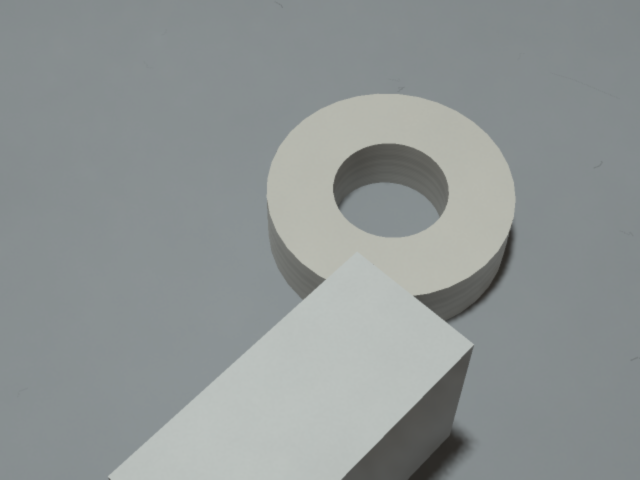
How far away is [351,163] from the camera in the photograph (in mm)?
325

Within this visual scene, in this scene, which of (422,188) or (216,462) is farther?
(422,188)

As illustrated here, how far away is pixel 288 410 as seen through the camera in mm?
244

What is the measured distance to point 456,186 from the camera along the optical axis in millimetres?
315

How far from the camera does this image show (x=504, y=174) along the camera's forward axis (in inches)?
12.51

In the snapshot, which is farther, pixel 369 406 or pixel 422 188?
pixel 422 188

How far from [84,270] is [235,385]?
0.300 feet

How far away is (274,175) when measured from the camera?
0.317 metres

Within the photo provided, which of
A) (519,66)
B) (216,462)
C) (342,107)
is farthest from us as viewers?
(519,66)

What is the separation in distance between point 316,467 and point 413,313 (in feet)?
0.140

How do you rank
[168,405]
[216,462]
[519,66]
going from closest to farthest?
[216,462], [168,405], [519,66]

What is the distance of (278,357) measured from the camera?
0.251 meters

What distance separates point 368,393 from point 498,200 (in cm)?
8.9

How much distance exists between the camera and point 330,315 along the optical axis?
257 mm

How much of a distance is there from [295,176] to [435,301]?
5.3cm

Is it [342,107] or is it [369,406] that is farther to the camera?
[342,107]

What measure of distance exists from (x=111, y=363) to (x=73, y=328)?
0.051 feet

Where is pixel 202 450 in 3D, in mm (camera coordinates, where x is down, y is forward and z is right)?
(44, 239, -25)

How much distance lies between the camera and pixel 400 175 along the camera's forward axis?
1.100 ft

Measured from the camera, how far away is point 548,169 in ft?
1.124

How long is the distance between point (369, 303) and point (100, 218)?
10.6cm

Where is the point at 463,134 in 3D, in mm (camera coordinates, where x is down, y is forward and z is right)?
(-30, 325, 41)

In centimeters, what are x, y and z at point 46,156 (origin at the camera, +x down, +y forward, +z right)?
(-2.5, 34.3, -8.2)
